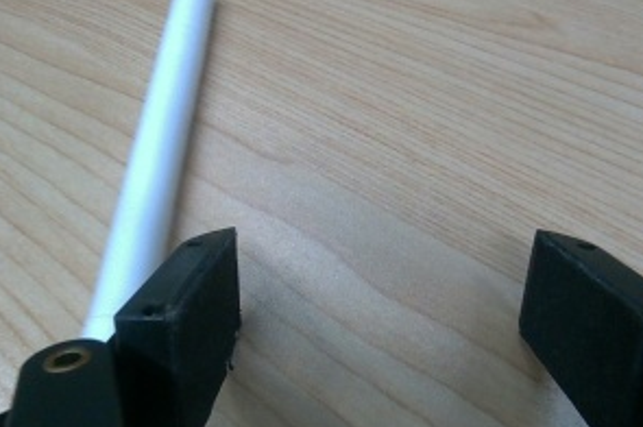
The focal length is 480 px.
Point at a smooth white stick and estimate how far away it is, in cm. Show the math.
Position in the image: (151, 168)
Edges: (130, 155), (181, 169)
Apparent span = √((181 − 130)² + (169 − 155)²) = 53 px
True span ≈ 1.3 cm
Distance from the camera = focal length × true span ÷ apparent span = 480 × 1.3 ÷ 53 = 11.8 cm
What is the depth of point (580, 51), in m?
0.150
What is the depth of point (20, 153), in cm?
13.2
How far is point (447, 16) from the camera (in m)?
0.159
